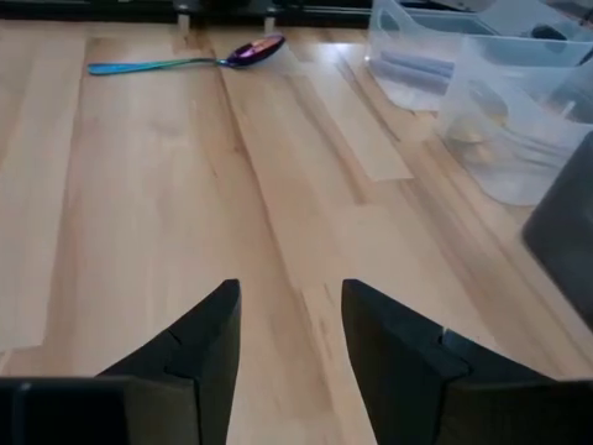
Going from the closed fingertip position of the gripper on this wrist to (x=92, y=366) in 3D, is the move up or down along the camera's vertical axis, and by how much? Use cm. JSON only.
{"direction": "down", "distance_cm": 5.3}

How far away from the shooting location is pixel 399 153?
36.8 centimetres

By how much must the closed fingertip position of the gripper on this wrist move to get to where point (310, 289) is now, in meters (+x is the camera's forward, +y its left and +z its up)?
(0.139, -0.008, -0.022)

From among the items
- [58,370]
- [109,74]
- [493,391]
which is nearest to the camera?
[493,391]

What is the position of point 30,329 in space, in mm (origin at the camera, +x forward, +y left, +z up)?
(196, 139, -56)

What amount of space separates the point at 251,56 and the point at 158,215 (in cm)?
23.7

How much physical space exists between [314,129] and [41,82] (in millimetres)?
256

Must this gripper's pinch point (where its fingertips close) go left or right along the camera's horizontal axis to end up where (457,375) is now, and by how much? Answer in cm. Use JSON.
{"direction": "right", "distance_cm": 2.4}

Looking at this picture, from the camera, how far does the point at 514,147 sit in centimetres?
30.7

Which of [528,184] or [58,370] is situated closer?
[58,370]

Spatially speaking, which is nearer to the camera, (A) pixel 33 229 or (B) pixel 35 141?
(A) pixel 33 229

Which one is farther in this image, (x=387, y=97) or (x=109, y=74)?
(x=387, y=97)

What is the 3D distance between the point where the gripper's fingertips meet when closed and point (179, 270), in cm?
14.9

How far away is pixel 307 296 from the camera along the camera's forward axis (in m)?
0.245

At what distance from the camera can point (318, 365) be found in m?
0.216

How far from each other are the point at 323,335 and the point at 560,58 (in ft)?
1.234

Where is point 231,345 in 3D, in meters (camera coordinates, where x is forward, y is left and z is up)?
(0.082, 0.014, -0.026)

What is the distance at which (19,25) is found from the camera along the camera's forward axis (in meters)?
0.412

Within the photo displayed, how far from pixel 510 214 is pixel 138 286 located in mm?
289

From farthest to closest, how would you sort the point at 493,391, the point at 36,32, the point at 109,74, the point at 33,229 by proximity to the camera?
the point at 36,32 > the point at 109,74 > the point at 33,229 > the point at 493,391

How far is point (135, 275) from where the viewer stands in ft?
0.758

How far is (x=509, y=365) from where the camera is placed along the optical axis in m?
0.066

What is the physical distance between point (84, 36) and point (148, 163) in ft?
0.760

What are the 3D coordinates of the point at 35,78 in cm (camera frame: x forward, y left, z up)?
(35.0, 24.3, 13.4)

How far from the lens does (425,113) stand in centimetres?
42.8

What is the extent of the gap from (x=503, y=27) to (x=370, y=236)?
424 millimetres

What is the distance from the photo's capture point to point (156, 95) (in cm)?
36.5
